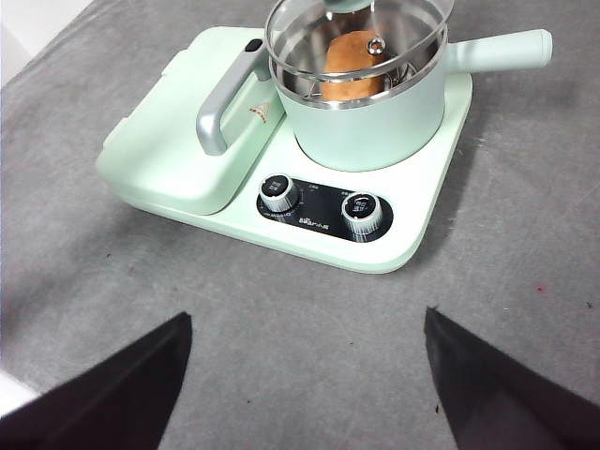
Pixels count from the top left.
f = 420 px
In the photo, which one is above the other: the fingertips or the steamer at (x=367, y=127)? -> the steamer at (x=367, y=127)
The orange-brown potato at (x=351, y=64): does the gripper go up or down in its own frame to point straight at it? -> up
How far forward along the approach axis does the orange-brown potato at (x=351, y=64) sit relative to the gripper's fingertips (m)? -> about 0.281 m
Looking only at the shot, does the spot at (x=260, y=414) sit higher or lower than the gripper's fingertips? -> lower
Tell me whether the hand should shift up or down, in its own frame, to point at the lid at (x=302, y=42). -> up
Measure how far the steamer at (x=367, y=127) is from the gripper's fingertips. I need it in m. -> about 0.261 m
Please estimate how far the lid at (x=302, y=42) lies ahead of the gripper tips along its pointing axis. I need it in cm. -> about 32.4 cm
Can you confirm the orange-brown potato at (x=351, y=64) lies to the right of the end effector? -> yes
